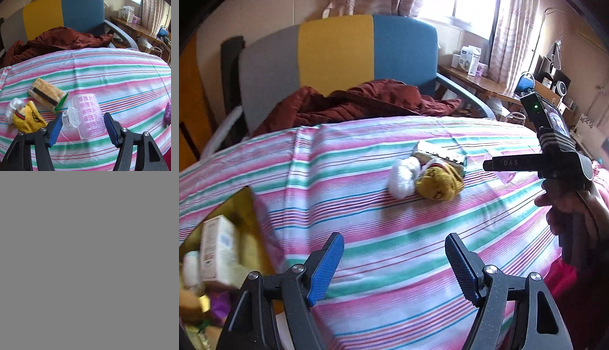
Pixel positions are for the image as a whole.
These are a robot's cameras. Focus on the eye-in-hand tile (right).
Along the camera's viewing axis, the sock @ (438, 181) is 22.4 centimetres out.
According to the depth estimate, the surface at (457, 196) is 26.5 centimetres from the camera.
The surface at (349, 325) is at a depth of 12.1 centimetres.
